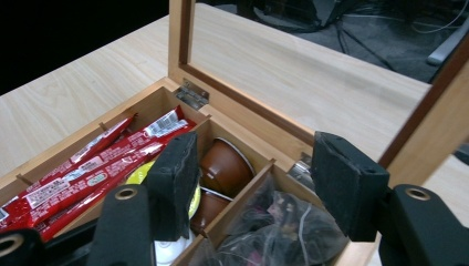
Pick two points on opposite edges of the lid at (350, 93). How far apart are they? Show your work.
Physical span ~ 22.1 cm
Edge pixels: (170, 59), (462, 114)
Span in the image = sqrt((462 - 170)**2 + (114 - 59)**2) = 297 px
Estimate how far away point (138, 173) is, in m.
0.17
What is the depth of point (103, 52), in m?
0.43
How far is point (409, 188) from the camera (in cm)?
6.4
